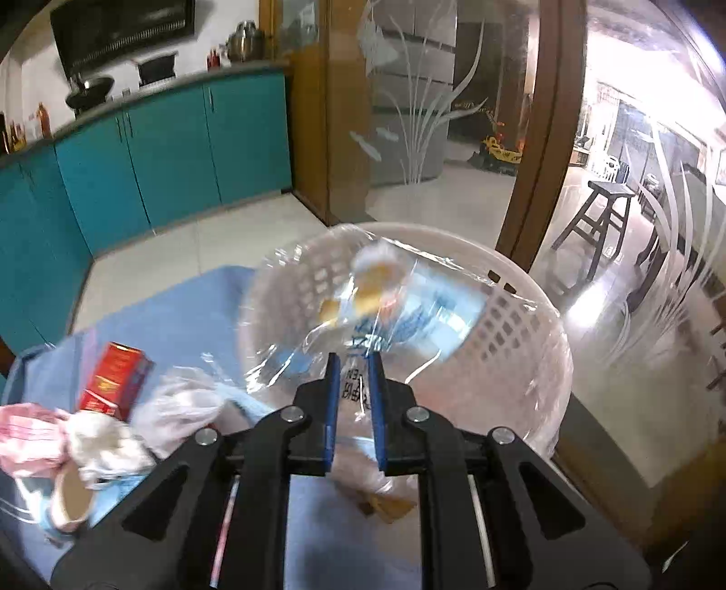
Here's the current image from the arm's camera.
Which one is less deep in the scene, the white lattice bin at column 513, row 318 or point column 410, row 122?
The white lattice bin at column 513, row 318.
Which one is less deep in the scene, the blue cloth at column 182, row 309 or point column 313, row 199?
The blue cloth at column 182, row 309.
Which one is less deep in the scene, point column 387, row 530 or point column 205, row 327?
Point column 387, row 530.
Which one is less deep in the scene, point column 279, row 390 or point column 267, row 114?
Point column 279, row 390.
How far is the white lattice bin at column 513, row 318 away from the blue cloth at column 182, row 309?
0.367 m.
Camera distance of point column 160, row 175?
1.058 m.
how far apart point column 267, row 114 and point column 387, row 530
1.548 m.
